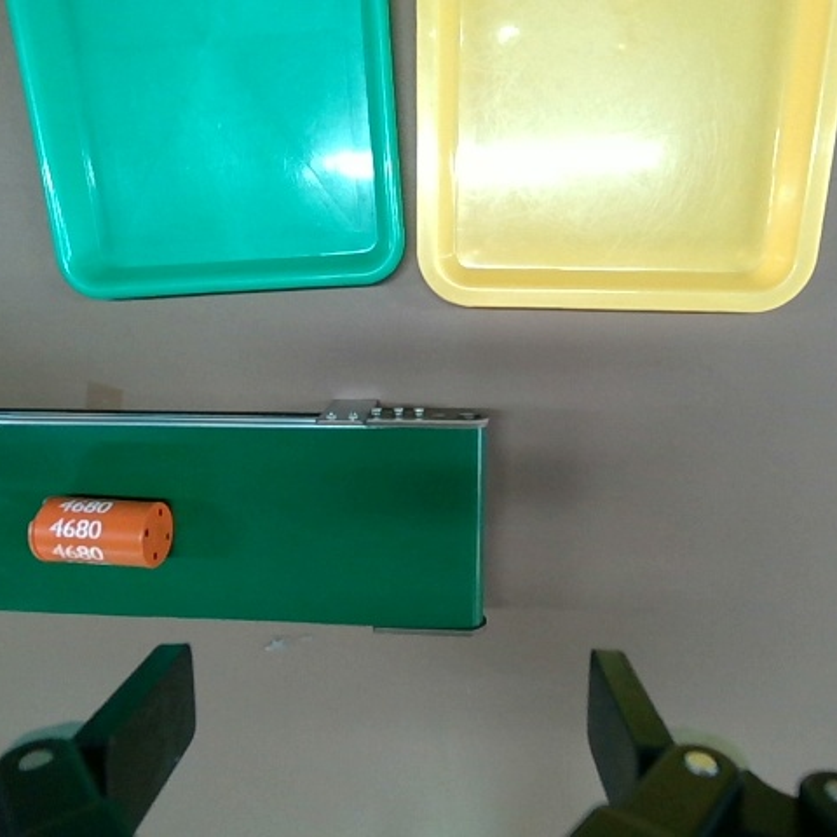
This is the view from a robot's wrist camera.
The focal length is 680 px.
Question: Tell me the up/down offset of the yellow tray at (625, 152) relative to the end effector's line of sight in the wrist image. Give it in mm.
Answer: up 207 millimetres

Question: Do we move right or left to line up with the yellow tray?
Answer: right

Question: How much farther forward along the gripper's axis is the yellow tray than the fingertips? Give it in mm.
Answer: 319 millimetres

